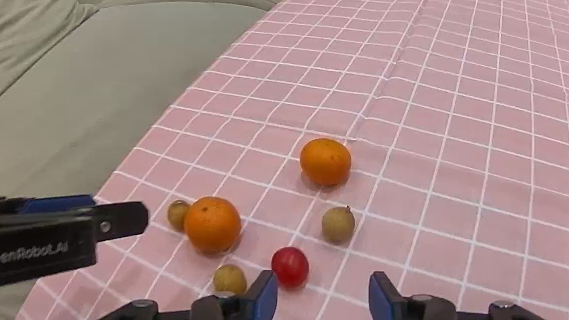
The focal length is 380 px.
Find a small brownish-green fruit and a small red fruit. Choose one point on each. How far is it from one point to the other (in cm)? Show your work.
Small brownish-green fruit: at (339, 220), depth ≈ 29.1 cm
Small red fruit: at (289, 263), depth ≈ 27.0 cm
Offset across the image ≈ 4.8 cm
Depth offset = 29.1 - 27.0 = 2.1 cm
Straight-line distance = √(offset across the image² + depth offset²) = √(4.8² + 2.1²) = 5.2 cm
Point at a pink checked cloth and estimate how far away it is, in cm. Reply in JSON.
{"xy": [470, 87], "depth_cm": 41.4}
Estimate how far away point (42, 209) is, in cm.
17.7
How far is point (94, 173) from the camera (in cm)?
39.8
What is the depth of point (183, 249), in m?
0.31
